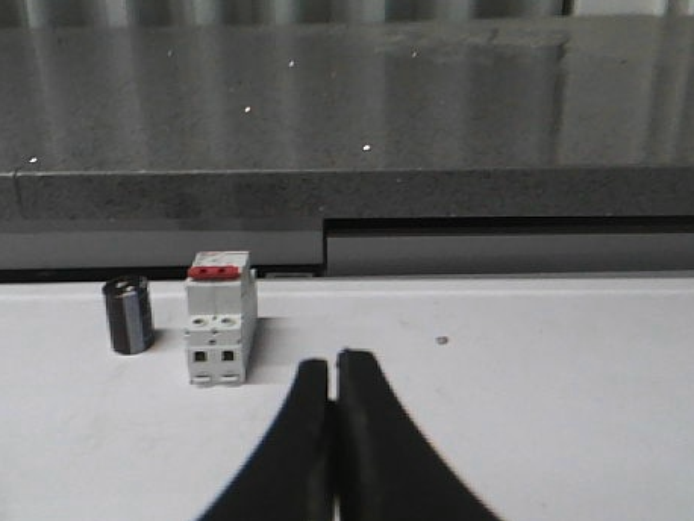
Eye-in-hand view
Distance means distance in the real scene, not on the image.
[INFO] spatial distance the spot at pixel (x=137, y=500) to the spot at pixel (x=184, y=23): 857 millimetres
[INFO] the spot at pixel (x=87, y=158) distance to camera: 575 millimetres
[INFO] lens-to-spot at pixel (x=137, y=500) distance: 398 millimetres
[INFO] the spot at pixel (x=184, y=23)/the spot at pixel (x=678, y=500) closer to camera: The spot at pixel (x=678, y=500)
